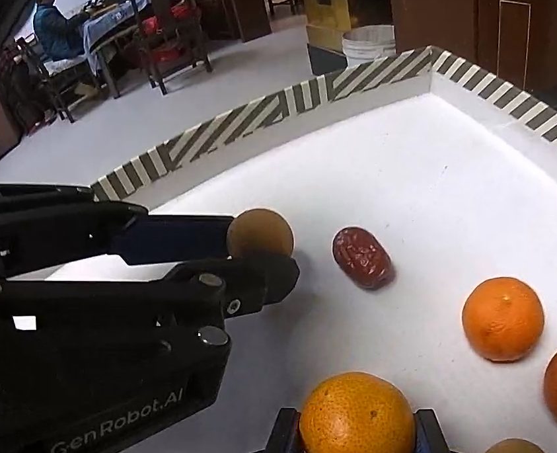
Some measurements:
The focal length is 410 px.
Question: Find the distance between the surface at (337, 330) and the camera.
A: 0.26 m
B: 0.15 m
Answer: B

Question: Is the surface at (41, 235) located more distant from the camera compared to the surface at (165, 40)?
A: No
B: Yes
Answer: A

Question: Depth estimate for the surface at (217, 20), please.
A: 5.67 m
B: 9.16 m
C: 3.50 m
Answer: C

